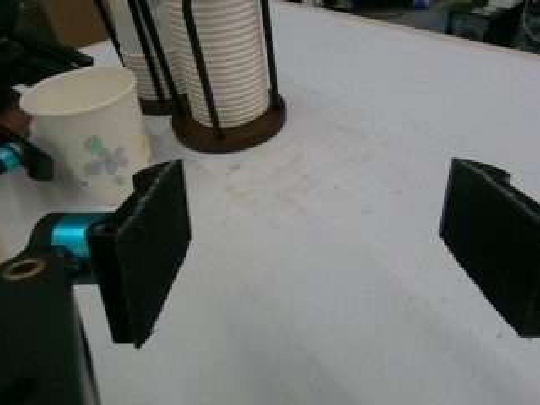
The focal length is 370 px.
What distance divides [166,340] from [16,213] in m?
0.176

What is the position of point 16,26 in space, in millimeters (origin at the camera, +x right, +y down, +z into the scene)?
(-191, -133, 283)

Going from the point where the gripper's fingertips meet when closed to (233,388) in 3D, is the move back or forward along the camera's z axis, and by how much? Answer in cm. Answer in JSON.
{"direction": "forward", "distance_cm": 5.7}

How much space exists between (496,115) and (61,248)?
13.66 inches

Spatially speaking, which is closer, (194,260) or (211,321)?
(211,321)

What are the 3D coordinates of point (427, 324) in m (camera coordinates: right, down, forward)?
(0.079, 0.061, 0.180)

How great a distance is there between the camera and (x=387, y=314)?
7.34 inches

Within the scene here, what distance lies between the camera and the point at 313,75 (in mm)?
409

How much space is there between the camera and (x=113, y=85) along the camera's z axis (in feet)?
0.874

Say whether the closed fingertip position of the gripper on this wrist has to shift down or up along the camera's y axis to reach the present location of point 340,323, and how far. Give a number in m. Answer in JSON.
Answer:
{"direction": "down", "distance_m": 0.055}

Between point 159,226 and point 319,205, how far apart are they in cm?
17.2

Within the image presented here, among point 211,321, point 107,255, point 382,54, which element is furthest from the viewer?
point 382,54

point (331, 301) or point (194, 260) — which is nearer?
point (331, 301)

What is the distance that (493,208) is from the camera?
8.5 cm

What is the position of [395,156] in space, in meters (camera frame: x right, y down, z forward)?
(0.099, -0.037, 0.284)

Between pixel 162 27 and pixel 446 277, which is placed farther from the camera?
pixel 162 27

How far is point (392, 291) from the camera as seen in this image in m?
0.197

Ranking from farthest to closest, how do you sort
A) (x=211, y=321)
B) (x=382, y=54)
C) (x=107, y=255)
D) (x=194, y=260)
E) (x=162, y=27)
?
(x=382, y=54) → (x=162, y=27) → (x=194, y=260) → (x=211, y=321) → (x=107, y=255)

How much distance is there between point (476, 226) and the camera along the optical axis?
93 mm

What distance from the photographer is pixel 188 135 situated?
12.67 inches

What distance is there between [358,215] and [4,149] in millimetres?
236

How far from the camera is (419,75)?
386 millimetres

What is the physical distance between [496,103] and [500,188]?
0.299 metres

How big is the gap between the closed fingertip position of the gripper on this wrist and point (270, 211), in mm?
142

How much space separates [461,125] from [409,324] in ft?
0.662

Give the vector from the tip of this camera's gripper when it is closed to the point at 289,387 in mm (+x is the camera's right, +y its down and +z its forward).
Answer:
(-5, 78, 55)

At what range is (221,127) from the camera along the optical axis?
0.319 m
